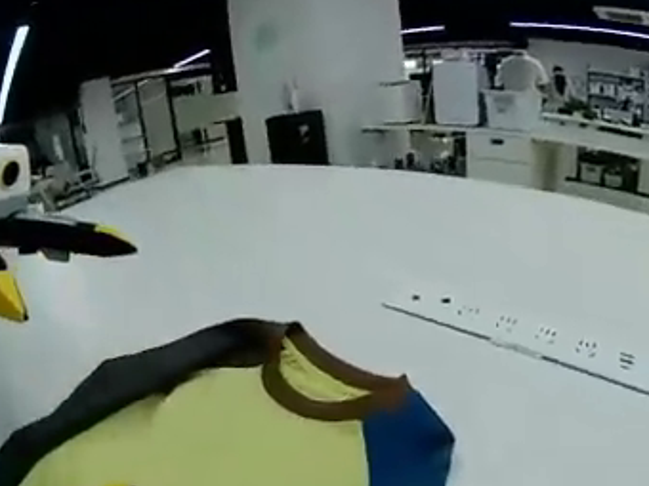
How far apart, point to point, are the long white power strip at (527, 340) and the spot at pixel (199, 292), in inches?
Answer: 15.5 inches
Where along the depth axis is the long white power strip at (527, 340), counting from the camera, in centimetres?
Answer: Looks like 33.1 centimetres.
